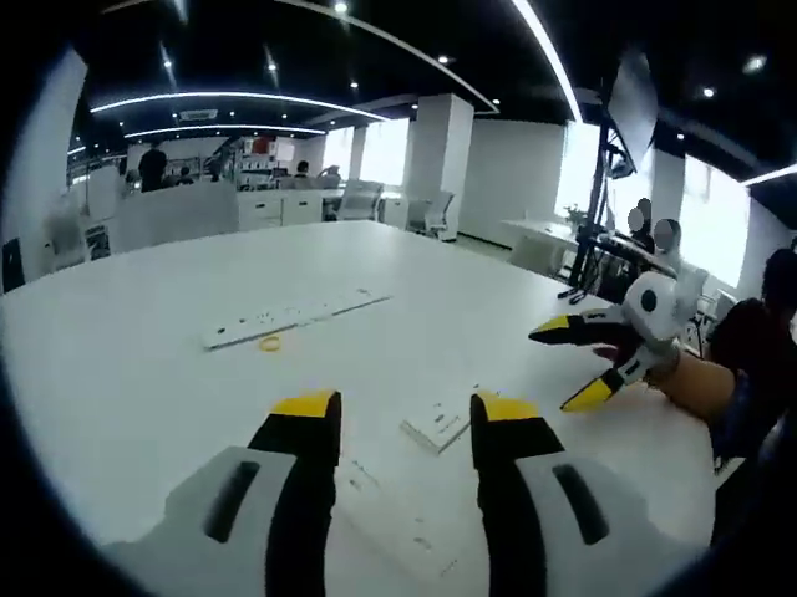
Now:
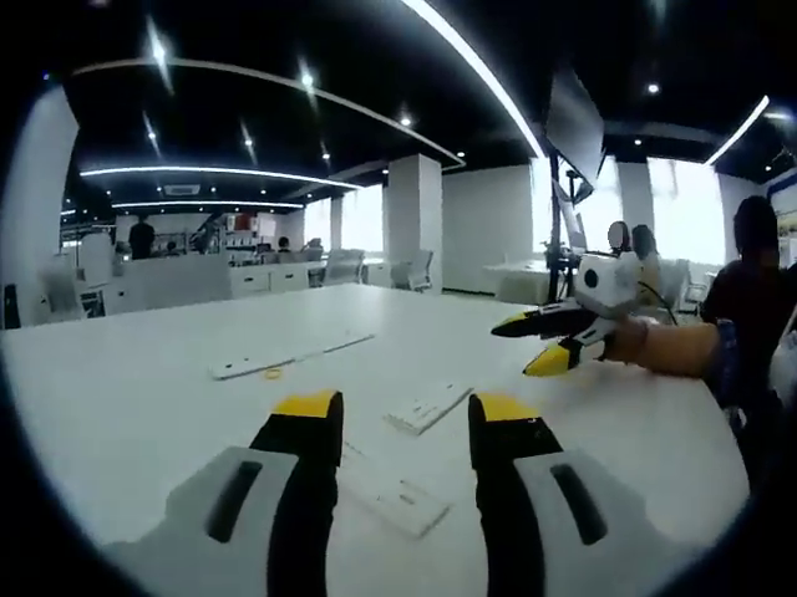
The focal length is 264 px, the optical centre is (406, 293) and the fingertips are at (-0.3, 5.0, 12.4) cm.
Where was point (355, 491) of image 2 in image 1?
[366, 529]
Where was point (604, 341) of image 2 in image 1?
[644, 376]
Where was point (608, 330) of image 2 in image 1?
[650, 364]
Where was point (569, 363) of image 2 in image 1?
[606, 399]
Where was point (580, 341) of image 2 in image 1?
[623, 377]
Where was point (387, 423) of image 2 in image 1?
[405, 434]
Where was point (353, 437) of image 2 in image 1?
[363, 455]
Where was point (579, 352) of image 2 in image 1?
[618, 389]
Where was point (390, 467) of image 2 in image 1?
[407, 497]
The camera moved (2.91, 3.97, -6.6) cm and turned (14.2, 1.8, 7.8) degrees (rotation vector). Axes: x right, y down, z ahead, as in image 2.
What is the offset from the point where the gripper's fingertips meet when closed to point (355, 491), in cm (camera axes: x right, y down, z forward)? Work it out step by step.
In image 1: (366, 529)
Lens distortion: too large to triangulate
Estimated depth ≈ 13.8 cm
Right of the camera ≈ -3.4 cm
Down from the camera ≈ 13.3 cm
Offset = (right, down, depth) - fingertips = (-3.4, 13.3, 13.8) - (-0.3, 5.0, 12.4) = (-3.1, 8.3, 1.4) cm
Between the fingers? no
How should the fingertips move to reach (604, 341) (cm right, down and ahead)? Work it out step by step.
In image 1: (644, 376)
Lens distortion: too large to triangulate
Estimated depth ≈ 23.6 cm
Right of the camera ≈ 22.8 cm
Down from the camera ≈ 5.5 cm
Offset = (right, down, depth) - fingertips = (22.8, 5.5, 23.6) - (-0.3, 5.0, 12.4) = (23.1, 0.5, 11.2) cm
Between the fingers? no
